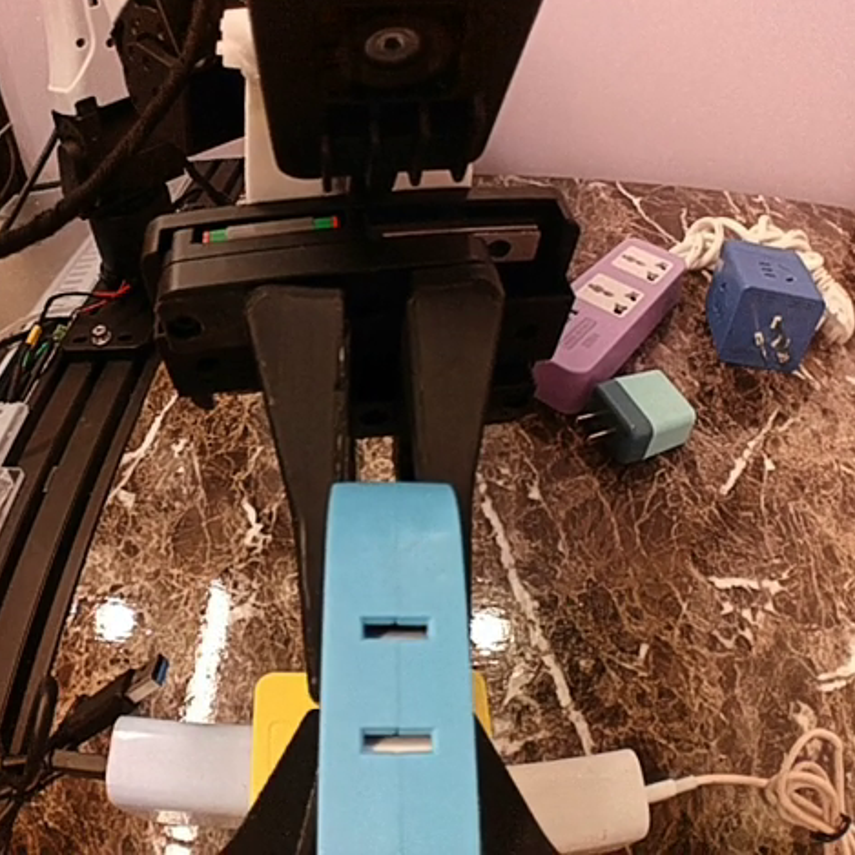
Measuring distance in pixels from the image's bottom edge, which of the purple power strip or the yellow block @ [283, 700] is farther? The purple power strip.
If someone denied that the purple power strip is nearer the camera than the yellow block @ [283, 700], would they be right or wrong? Right.
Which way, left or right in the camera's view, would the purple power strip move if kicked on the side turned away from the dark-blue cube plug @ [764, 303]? Right.
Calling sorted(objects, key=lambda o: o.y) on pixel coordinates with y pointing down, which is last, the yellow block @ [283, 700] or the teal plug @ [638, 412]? The yellow block.
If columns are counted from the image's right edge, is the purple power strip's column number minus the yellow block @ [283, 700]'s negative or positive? Negative.
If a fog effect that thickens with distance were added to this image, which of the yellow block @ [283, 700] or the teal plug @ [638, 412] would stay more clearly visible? The yellow block.
